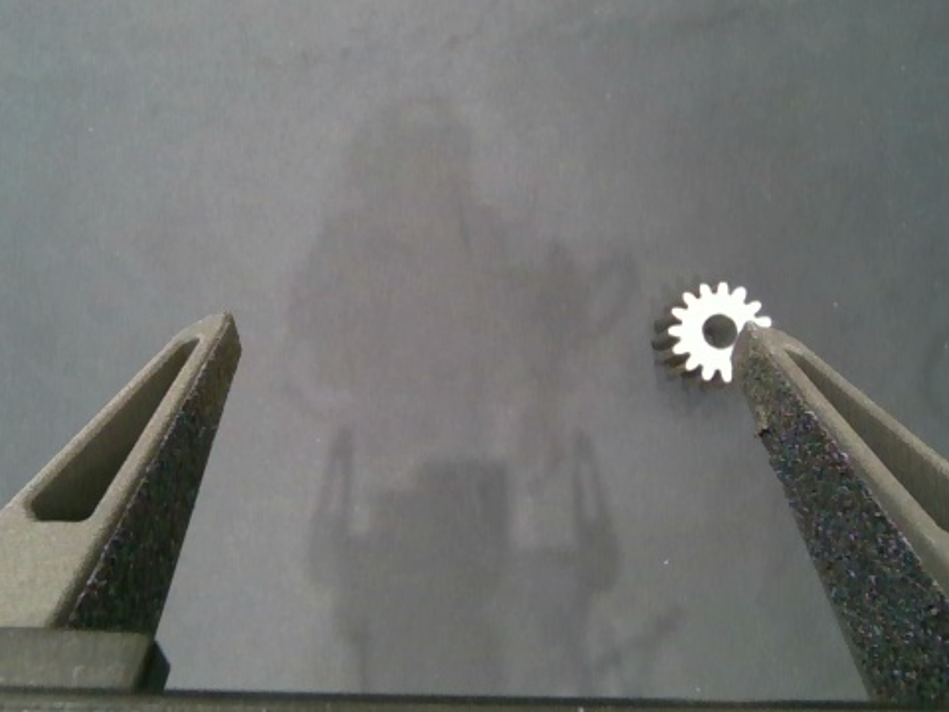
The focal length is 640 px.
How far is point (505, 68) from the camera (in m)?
0.31
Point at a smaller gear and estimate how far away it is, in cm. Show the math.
Pixel: (698, 333)
Opposite edges: (681, 370), (741, 286)
Span in pixels = sqrt((741 - 681)^2 + (370 - 286)^2) = 103 px
Actual span ≈ 4.3 cm
Depth = focal length * actual span / span in pixels = 640 * 4.3 / 103 = 26.7 cm
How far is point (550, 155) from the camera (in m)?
0.31
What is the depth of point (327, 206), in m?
0.31
